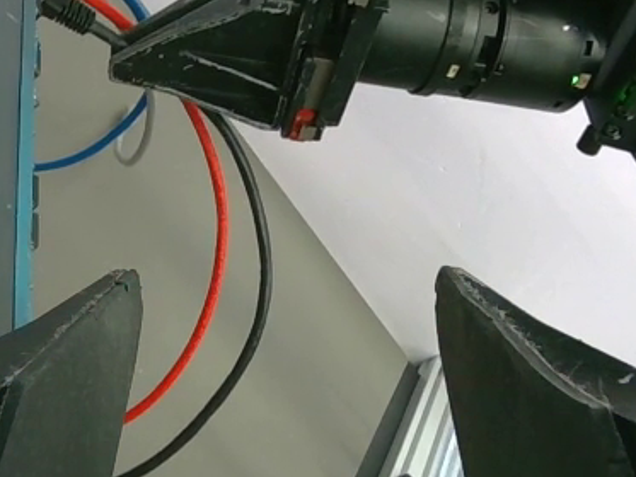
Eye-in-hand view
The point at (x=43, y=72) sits 62.6cm from the camera.
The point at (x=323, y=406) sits 72.0cm from the camera.
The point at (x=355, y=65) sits 26.1cm from the camera.
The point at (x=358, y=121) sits 82.9cm from the camera.
